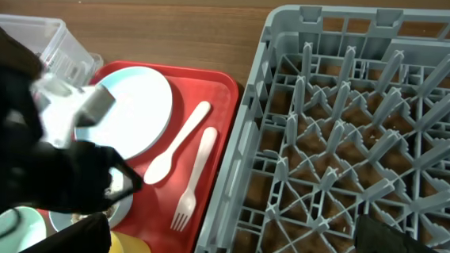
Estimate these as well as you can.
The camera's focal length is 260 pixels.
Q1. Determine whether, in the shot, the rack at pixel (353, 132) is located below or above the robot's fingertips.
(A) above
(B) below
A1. (A) above

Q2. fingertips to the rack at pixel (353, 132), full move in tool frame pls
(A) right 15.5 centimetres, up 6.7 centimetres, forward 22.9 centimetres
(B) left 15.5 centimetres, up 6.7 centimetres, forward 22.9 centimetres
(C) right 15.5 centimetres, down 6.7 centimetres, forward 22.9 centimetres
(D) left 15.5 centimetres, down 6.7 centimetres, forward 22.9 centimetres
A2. (C) right 15.5 centimetres, down 6.7 centimetres, forward 22.9 centimetres

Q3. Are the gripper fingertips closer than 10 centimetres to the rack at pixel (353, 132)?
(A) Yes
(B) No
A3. (B) No

